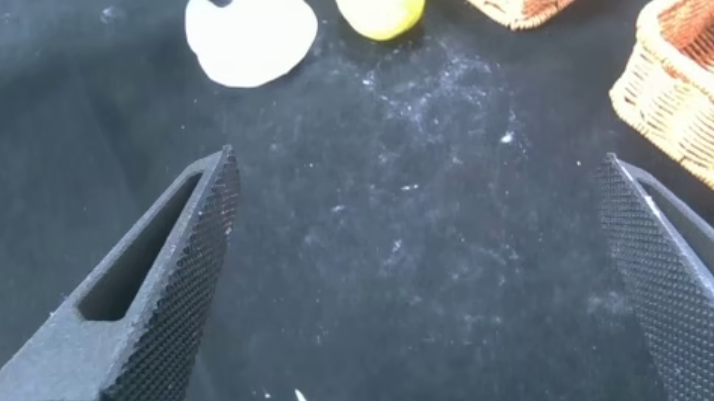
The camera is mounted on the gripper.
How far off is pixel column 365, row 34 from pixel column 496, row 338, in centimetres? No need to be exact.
25
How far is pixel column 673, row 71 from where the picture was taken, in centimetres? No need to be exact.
26
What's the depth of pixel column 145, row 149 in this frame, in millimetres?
394
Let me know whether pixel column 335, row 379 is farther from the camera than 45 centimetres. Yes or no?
No.
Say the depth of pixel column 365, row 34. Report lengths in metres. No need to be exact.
0.39
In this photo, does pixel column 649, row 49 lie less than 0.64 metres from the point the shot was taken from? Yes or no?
Yes.
